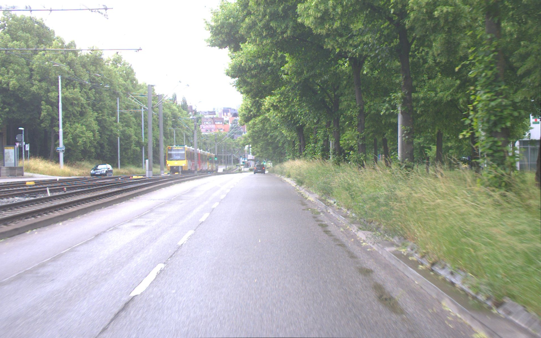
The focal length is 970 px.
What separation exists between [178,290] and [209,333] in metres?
2.54

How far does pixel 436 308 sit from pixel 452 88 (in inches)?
1290

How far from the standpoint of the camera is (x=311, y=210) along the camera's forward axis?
25.8 m

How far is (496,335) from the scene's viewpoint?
784cm

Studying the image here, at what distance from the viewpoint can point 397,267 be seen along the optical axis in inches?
511

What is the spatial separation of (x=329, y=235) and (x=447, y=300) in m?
8.32

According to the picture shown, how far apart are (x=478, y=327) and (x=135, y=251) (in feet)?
24.4

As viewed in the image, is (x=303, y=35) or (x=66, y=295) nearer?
(x=66, y=295)

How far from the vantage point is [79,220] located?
21396mm

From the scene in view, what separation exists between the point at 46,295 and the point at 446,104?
3295 cm

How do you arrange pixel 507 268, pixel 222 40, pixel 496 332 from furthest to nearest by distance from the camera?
1. pixel 222 40
2. pixel 507 268
3. pixel 496 332

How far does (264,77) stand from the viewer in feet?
144

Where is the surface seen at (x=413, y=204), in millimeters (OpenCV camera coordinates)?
(2227, 602, 14856)

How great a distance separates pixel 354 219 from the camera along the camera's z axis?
20.5 meters

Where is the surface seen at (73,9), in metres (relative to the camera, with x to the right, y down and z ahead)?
(-8.05, -6.39, 39.72)

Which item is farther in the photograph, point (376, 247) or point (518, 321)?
point (376, 247)

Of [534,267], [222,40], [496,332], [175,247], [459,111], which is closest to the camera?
[496,332]

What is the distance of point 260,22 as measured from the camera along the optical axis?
108 ft

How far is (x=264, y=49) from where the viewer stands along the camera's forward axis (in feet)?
118

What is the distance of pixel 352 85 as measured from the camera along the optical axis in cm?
4228

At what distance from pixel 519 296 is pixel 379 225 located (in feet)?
29.8

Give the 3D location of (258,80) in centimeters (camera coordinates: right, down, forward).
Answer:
(-48, -393, 4469)

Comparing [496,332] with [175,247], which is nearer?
[496,332]
